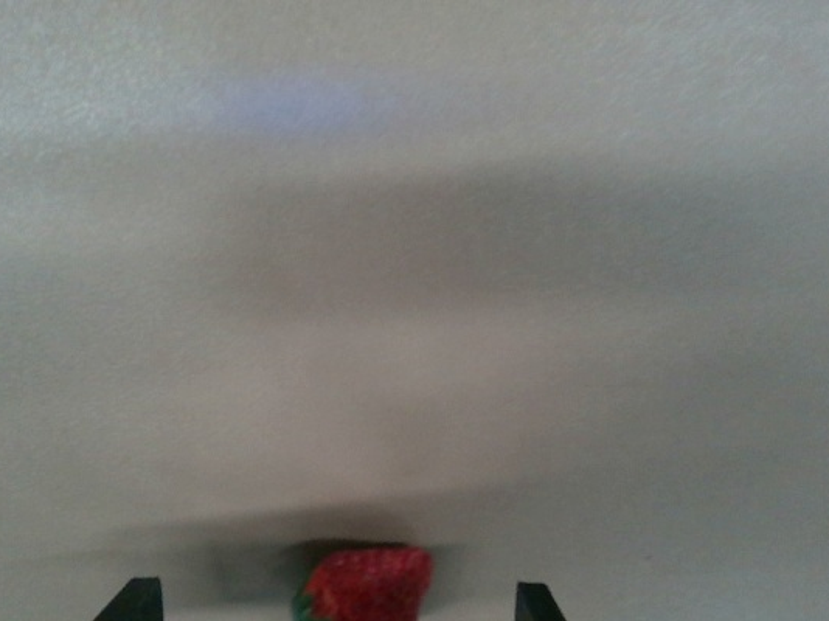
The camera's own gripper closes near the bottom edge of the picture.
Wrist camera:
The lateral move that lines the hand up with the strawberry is 0.4 centimetres right.
